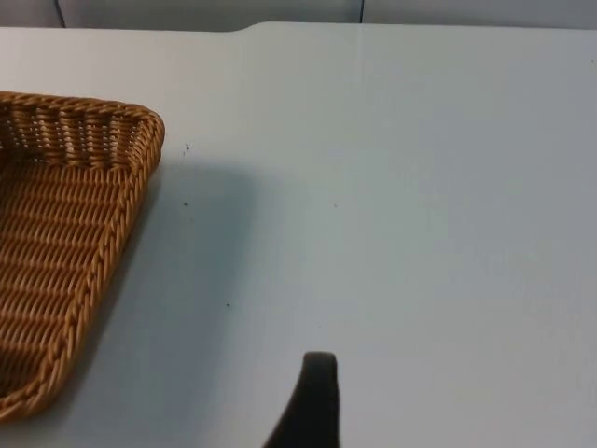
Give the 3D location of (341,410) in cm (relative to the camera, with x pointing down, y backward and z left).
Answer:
(12.0, -40.4, -3.1)

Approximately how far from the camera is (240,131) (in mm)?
602

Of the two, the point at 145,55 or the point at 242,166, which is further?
the point at 145,55

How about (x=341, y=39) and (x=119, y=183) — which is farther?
(x=341, y=39)

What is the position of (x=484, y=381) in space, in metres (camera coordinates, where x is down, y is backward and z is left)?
(0.103, -0.419, -0.137)

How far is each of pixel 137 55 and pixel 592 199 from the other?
1.728 ft

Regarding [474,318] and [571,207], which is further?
[571,207]

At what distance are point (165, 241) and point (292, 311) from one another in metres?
0.133

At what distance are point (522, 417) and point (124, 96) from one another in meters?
0.508

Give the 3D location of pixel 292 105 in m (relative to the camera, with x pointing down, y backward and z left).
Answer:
(-0.149, -0.632, 0.006)

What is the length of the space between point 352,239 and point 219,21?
1.428 feet

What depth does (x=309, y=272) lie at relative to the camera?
482mm

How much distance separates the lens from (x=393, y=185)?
55.3 cm

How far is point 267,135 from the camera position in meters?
0.597

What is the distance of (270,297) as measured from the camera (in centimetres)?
46.5

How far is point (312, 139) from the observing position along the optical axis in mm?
595

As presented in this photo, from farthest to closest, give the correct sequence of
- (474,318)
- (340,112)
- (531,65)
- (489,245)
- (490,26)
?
(490,26), (531,65), (340,112), (489,245), (474,318)

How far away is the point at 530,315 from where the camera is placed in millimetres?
457

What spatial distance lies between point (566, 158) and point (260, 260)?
33.3 centimetres

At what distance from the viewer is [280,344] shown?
0.436 m

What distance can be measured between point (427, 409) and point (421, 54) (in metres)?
0.461

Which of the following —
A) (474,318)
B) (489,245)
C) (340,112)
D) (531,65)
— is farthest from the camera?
(531,65)

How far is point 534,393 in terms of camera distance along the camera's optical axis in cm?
41.4
